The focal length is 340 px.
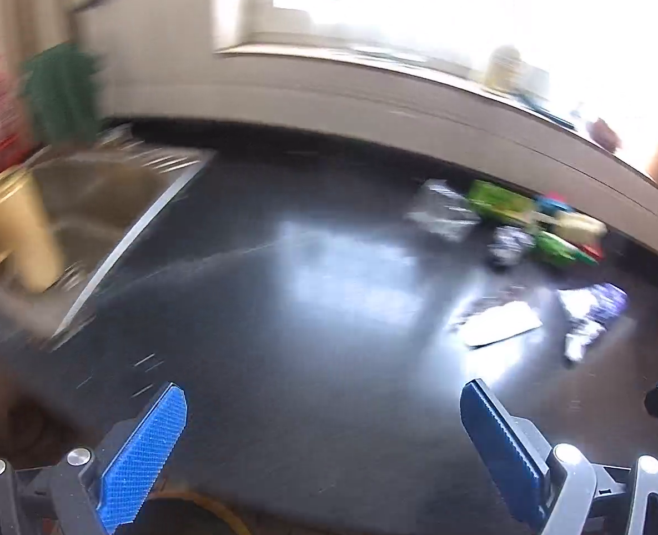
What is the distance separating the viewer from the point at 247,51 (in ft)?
1.557

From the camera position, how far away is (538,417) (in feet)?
0.914

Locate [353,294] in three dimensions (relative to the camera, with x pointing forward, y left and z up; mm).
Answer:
(365, -26, -29)

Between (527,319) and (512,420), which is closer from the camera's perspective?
(512,420)

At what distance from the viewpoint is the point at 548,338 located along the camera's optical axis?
351 mm

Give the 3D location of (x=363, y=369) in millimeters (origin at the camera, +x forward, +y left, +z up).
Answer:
(304, -32, -94)

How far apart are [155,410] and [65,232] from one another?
0.748 metres

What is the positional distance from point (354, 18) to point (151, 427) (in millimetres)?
610

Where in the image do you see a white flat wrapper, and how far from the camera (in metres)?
(499,324), 0.359 metres

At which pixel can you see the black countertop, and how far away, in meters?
(263,328), 0.322 meters

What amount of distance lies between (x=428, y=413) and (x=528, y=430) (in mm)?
223

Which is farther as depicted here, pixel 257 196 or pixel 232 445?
pixel 257 196

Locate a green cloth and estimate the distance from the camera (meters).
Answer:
[63, 89], 0.378 meters

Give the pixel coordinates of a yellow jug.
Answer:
[19,239]

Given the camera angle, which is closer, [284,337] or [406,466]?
[406,466]

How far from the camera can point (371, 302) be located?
1.180ft

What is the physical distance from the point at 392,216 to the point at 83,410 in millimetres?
444

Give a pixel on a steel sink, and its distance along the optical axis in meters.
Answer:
[96,217], 0.595 meters

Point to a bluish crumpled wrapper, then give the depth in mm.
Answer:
(593, 311), 381 mm

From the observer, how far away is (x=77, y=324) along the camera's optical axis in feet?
0.950

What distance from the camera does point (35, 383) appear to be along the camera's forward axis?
0.235 meters

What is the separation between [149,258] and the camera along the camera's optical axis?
0.369 m

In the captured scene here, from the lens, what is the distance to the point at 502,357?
1.074 feet
